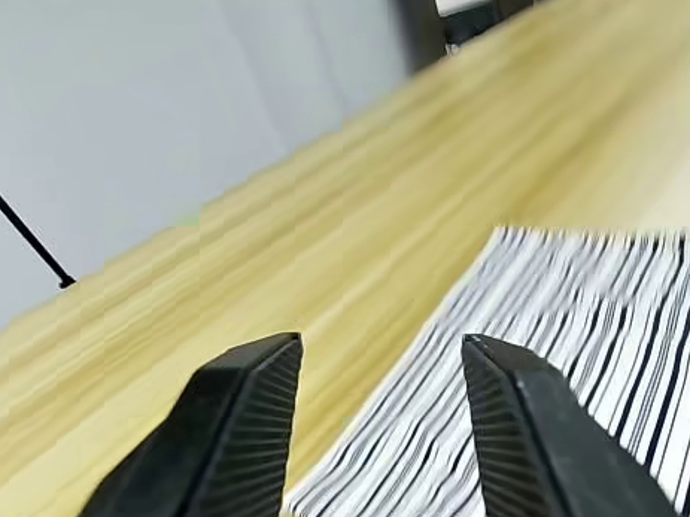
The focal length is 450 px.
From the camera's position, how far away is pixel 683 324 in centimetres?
26.8

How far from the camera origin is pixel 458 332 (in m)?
0.35

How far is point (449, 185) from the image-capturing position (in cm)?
61.5

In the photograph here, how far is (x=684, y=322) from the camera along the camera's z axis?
0.27m

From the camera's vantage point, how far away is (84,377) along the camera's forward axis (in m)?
0.50

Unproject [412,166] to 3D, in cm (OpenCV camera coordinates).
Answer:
(10.6, -14.2, 72.5)

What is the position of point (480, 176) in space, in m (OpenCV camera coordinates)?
(0.180, -0.108, 0.602)

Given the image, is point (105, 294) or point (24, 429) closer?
point (24, 429)

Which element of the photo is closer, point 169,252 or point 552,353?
point 552,353

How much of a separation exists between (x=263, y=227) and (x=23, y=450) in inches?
16.16

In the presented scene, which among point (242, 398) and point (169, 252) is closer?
point (242, 398)

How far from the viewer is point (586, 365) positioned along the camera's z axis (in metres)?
0.27

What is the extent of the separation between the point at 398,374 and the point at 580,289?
16.0 centimetres

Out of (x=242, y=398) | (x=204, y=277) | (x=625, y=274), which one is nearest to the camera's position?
(x=242, y=398)

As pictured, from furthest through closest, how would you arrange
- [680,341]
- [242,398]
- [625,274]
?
[625,274] → [680,341] → [242,398]

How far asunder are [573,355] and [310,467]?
19.2 centimetres

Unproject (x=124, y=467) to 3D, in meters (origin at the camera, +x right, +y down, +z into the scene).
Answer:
(-0.028, 0.027, 0.058)

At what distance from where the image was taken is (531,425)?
0.189 feet

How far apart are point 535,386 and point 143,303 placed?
0.63 meters

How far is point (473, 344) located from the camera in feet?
0.28

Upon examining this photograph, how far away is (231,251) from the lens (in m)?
0.68

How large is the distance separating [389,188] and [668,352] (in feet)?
1.55

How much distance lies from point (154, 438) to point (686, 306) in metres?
0.34
